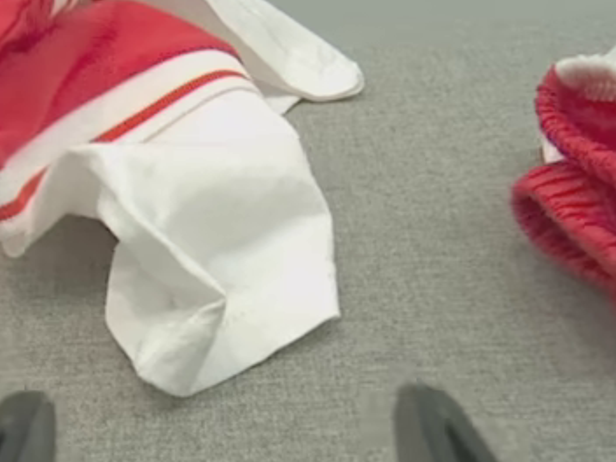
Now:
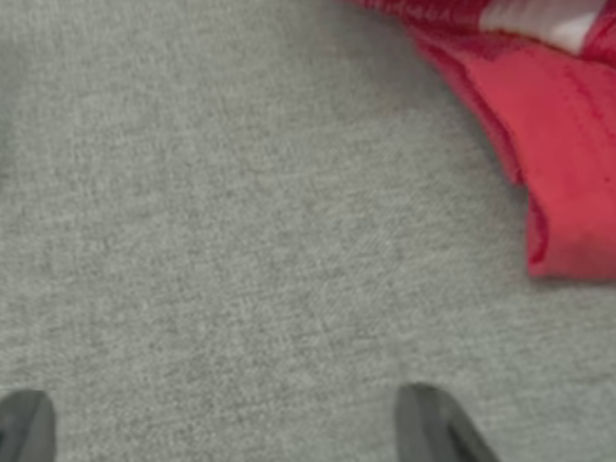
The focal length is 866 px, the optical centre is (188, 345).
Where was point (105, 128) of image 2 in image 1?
[359, 355]
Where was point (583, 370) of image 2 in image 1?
out of view
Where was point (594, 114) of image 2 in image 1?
out of view
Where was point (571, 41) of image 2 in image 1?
out of view
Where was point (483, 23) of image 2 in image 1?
out of view
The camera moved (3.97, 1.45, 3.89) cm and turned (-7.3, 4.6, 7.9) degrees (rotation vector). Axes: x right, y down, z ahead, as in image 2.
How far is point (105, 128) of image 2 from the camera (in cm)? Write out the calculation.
In image 1: (359, 355)
Lens distortion: small
With the camera's turn undone = (359, 355) rotated by (7.3, -4.6, -7.9) degrees = (281, 226)
Disparity in x = 281 - 105 = 176 px
Pixels from centre = 281 - 188 = 93 px
Depth = (focal length * move right - pixels from centre * move ahead) / disparity = (866 * 3.97 - 93 * 3.89) / 176 = (3438.02 - 361.77) / 176 = 3076.25 / 176 = 17.5 cm
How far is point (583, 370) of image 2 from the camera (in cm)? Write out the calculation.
In image 1: out of view, so can't triangulate
Depth by eye: about 13.0 cm
